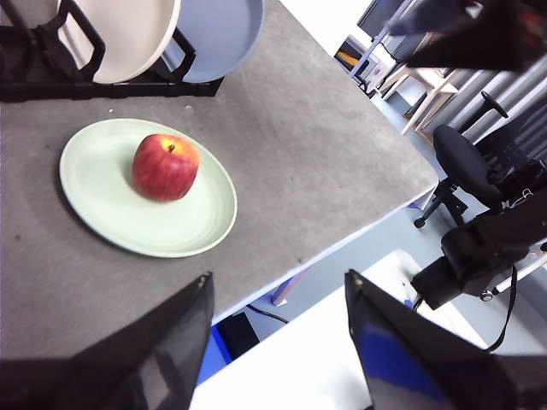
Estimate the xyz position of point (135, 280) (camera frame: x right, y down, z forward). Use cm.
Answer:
(-14.3, 7.4, 38.5)

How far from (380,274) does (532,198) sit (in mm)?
228

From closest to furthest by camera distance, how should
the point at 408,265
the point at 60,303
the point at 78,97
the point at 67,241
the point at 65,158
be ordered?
the point at 60,303, the point at 67,241, the point at 65,158, the point at 78,97, the point at 408,265

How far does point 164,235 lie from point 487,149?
2892mm

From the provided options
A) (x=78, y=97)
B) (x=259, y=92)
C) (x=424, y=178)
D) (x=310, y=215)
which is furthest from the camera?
(x=424, y=178)

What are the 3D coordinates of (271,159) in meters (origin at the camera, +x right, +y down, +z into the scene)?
(-0.014, -0.076, 0.639)

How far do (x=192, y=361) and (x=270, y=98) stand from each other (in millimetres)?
703

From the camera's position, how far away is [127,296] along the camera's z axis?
37.0cm

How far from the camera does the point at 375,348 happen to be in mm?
103

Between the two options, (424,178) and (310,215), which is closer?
(310,215)

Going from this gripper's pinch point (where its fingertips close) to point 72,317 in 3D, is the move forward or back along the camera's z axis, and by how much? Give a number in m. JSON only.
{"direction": "forward", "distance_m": 0.211}

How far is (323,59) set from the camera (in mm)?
1050

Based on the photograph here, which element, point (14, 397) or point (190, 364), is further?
point (190, 364)

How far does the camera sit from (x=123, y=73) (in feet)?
1.596

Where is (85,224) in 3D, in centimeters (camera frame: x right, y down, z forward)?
(-19.6, 1.9, 39.4)

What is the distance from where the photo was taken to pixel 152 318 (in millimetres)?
96

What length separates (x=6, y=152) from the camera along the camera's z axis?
1.297ft

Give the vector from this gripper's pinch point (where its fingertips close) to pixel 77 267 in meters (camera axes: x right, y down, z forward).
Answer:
(-0.189, 0.028, 0.239)

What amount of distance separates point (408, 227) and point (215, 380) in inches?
86.52

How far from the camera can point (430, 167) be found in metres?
0.997

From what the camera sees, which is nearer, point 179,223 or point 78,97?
point 179,223

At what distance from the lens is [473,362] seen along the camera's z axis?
6.3cm

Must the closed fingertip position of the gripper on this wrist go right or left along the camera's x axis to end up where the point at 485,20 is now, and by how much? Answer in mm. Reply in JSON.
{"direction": "right", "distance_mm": 131}

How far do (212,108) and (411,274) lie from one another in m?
0.428

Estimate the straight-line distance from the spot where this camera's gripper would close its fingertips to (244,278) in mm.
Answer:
341

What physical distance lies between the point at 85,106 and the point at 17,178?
14.6cm

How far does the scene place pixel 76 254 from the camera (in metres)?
0.369
